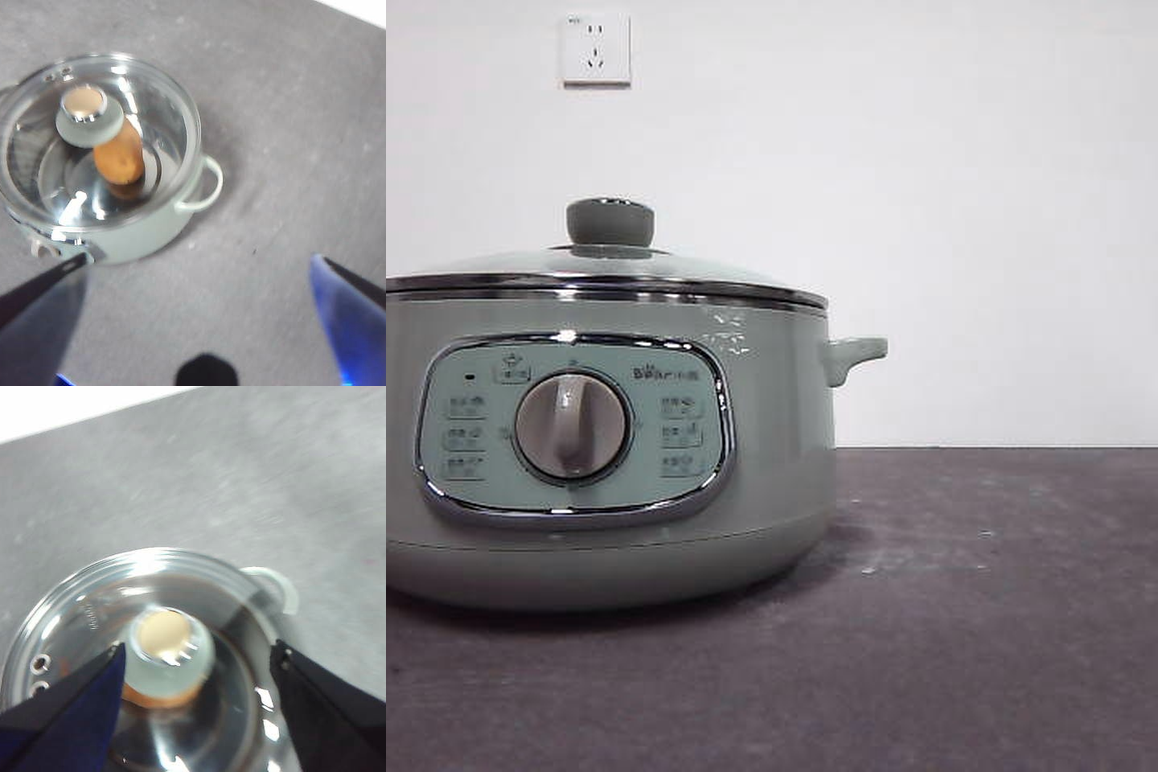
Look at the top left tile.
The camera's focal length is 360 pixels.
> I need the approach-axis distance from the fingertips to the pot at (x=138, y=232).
23.7 centimetres
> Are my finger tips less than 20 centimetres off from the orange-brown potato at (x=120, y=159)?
No
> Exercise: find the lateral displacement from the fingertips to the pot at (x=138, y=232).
6.7 centimetres to the left
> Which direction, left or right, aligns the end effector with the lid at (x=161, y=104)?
Left
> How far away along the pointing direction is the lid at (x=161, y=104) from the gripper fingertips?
36.6 centimetres
